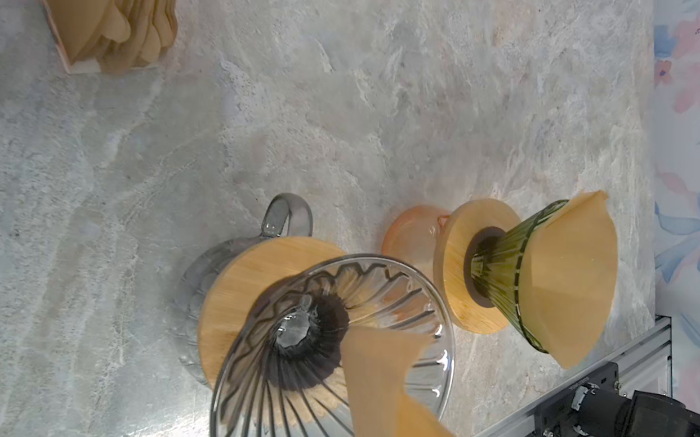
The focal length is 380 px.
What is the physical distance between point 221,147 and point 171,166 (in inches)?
1.44

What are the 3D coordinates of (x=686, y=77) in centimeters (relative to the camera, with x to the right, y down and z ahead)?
(57.3, -22.2, 61.8)

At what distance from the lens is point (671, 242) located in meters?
0.640

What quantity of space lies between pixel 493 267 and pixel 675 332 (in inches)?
26.16

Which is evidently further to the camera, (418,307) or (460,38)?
(460,38)

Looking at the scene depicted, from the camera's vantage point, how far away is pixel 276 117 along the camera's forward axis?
321 mm

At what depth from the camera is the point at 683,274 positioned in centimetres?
62.3

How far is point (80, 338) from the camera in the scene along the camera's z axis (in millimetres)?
255

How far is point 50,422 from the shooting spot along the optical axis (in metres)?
0.245

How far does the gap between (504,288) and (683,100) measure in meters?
0.658

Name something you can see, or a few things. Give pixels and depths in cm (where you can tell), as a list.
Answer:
- round wooden collar (239, 287): 19.5 cm
- glass jug (203, 276)
- green dripper (518, 259): 21.5 cm

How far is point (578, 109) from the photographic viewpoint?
20.13 inches

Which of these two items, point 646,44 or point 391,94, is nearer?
point 391,94

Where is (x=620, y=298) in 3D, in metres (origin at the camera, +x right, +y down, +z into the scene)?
(0.441, 0.122, 0.560)

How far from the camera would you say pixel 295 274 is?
208 mm

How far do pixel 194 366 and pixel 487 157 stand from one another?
35.1 cm

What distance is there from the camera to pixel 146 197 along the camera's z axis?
27.7cm

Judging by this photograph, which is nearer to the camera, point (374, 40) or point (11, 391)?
point (11, 391)
